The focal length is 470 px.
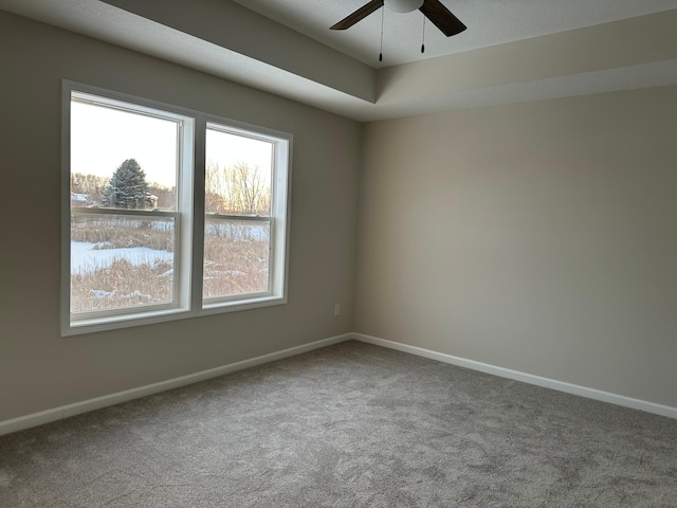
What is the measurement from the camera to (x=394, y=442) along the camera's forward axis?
283cm

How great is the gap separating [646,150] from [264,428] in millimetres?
3360

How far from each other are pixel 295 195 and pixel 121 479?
110 inches

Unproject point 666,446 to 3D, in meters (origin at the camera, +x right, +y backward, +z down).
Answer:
(2.04, -2.94, 1.19)

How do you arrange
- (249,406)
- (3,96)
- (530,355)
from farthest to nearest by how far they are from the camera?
(530,355) > (249,406) > (3,96)

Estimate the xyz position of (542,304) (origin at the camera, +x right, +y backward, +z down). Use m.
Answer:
(1.73, -4.00, 0.43)

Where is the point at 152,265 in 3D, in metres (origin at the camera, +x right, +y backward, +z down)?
(-1.39, -3.53, 0.08)

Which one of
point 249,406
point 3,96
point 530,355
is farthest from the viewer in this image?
point 530,355

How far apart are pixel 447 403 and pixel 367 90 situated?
8.95 feet

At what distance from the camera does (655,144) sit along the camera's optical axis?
347 centimetres

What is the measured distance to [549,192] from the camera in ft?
13.0

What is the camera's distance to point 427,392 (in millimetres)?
3709

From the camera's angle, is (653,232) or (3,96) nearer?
(3,96)

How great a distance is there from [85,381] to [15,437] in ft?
1.58

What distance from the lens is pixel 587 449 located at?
284 cm

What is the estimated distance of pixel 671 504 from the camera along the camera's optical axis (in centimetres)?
232

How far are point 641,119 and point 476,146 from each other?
1.28 meters

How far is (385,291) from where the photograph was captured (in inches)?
198

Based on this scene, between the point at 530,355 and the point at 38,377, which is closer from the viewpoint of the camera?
the point at 38,377

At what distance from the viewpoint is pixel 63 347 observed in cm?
297

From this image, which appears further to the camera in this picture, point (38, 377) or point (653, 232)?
point (653, 232)

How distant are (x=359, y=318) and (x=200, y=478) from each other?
308 cm

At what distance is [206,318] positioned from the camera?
381cm
